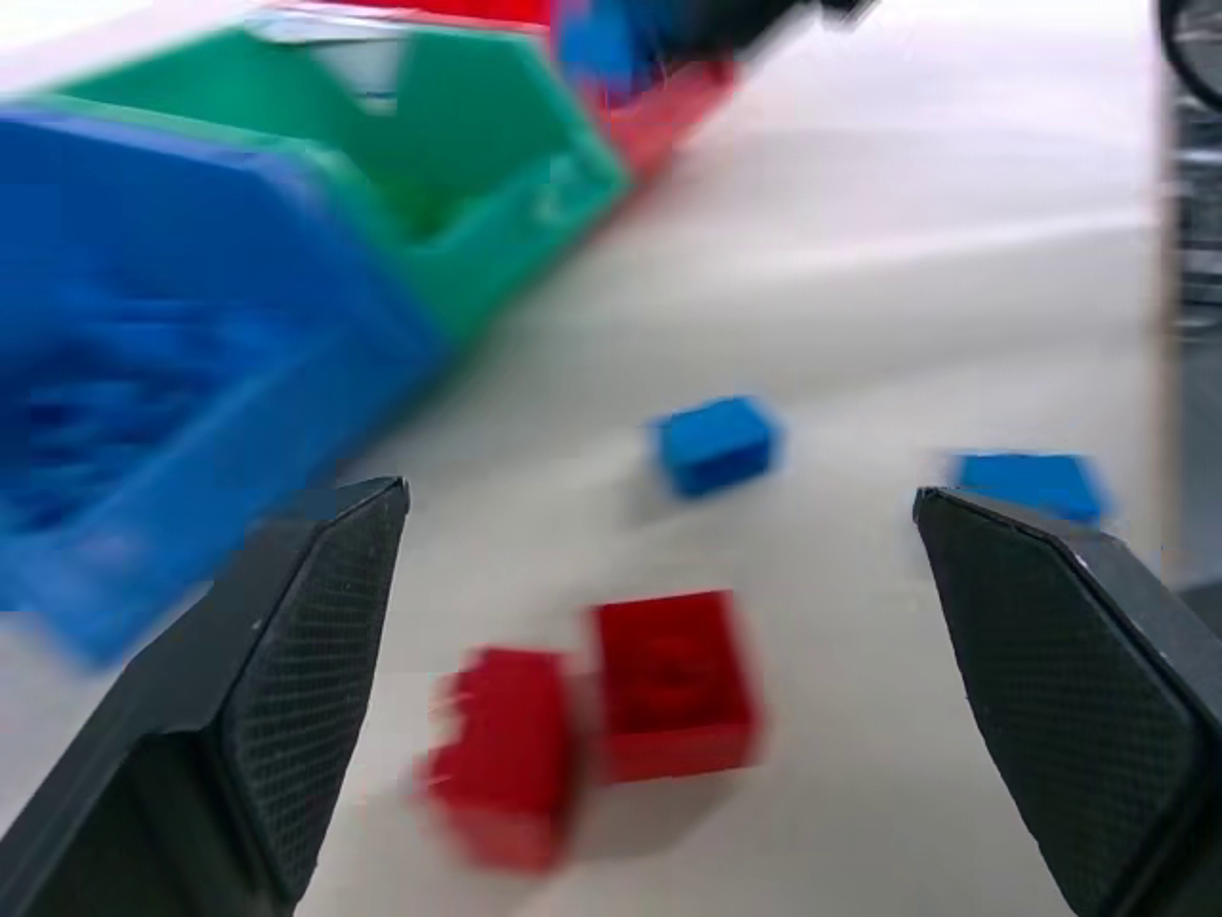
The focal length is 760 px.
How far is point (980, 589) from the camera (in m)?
0.087
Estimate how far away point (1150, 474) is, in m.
0.211
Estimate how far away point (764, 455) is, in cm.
22.1
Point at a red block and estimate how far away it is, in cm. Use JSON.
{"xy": [680, 715], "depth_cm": 15.3}
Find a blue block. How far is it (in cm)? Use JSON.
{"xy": [718, 444], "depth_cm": 21.8}
